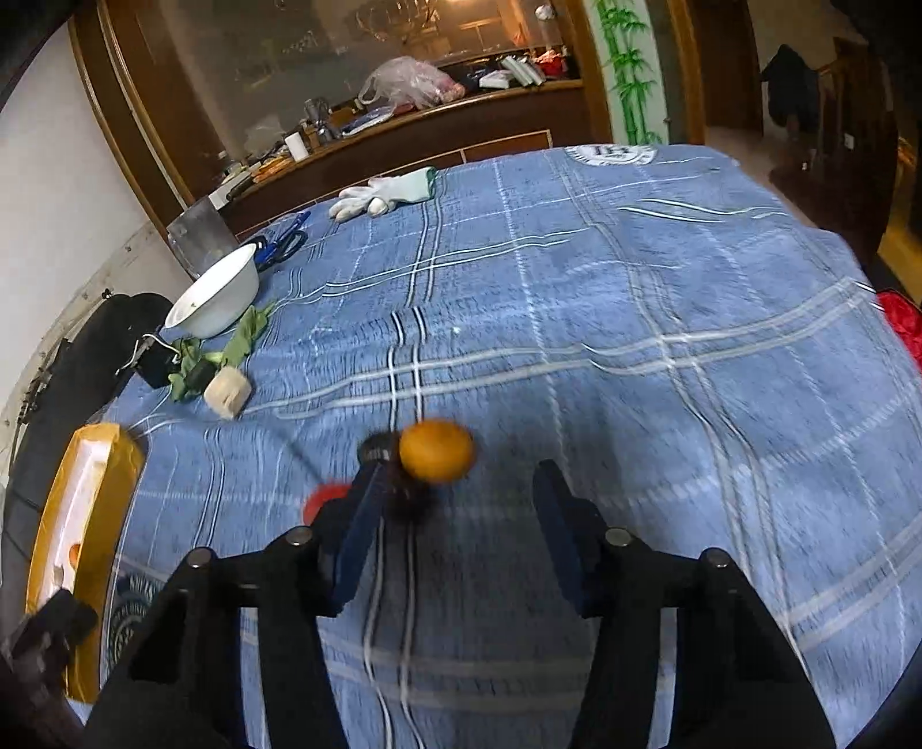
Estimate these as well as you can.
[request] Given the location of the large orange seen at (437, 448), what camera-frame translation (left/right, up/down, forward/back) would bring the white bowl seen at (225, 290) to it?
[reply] 23.7 centimetres to the right, then 12.4 centimetres down, then 16.9 centimetres back
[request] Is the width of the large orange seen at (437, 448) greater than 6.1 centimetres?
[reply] no
